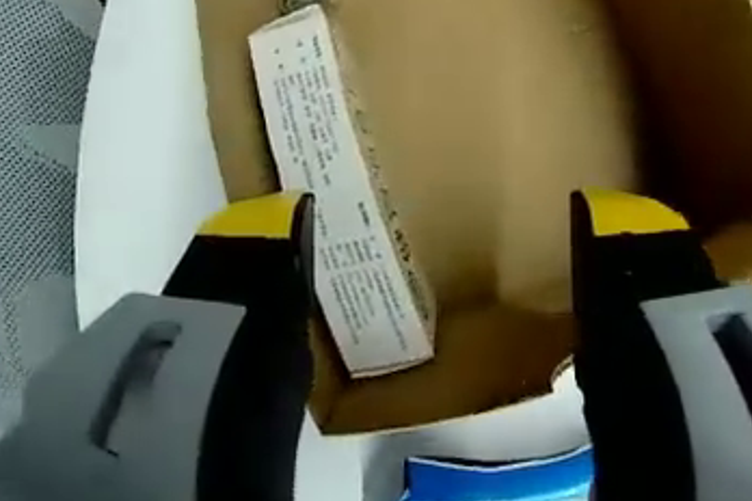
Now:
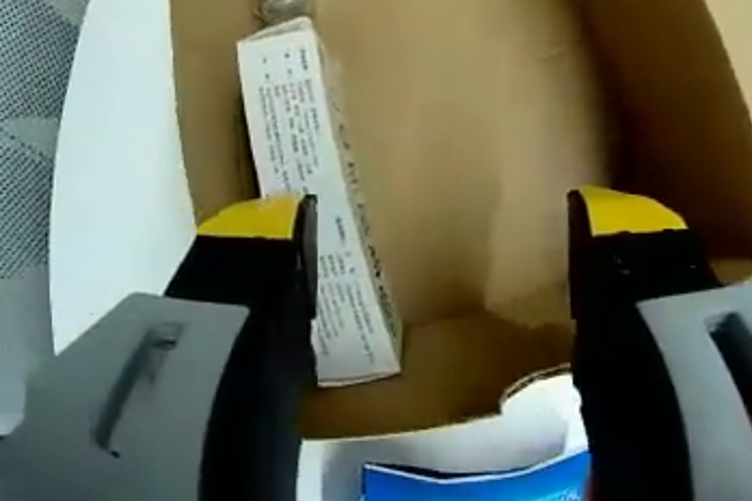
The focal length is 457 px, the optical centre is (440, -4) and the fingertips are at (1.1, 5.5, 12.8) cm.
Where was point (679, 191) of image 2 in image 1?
[711, 159]
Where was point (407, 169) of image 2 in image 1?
[431, 151]
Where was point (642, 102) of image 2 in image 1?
[669, 74]
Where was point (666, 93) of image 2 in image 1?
[694, 62]
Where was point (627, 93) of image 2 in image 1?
[654, 66]
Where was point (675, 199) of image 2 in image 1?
[692, 183]
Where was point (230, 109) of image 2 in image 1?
[251, 99]
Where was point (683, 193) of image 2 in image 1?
[718, 158]
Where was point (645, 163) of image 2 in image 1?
[673, 134]
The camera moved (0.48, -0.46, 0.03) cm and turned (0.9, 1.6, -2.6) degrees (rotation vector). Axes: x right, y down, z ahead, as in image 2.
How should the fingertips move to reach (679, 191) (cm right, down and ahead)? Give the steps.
In image 1: (711, 159)
Lens distortion: too large to triangulate
Depth ~ 14.2 cm
Right of the camera ~ 8.9 cm
Down from the camera ~ 7.3 cm
From the fingertips = (right, down, depth) - fingertips = (8.9, 7.3, 14.2) - (1.1, 5.5, 12.8) = (7.8, 1.8, 1.4) cm
Between the fingers? no
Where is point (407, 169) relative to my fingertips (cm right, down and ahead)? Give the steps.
In image 1: (431, 151)
Lens distortion: too large to triangulate
Depth ~ 18.3 cm
Right of the camera ~ -1.4 cm
Down from the camera ~ 7.3 cm
From the fingertips = (right, down, depth) - fingertips = (-1.4, 7.3, 18.3) - (1.1, 5.5, 12.8) = (-2.5, 1.8, 5.5) cm
Between the fingers? no
